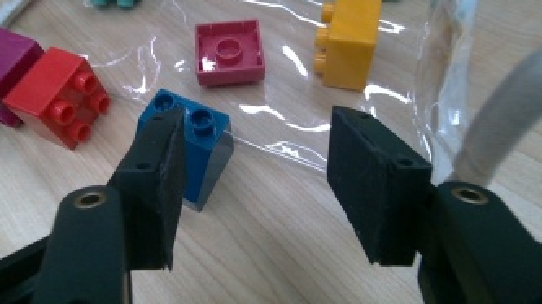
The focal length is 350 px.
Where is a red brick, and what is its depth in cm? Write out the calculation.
Position in the image: (59, 98)
Edges: (29, 70), (94, 120)
Size in pixels = √((94 - 29)² + (120 - 70)²) = 82 px
Physical size ≈ 3.5 cm
Distance = focal length · physical size / size in pixels = 350 · 3.5 / 82 = 14.9 cm
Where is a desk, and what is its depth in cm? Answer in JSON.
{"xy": [275, 238], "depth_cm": 13.6}
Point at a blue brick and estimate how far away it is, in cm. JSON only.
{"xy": [199, 147], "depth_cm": 12.7}
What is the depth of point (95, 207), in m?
0.063
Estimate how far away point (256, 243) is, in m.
0.135
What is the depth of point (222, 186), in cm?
14.8
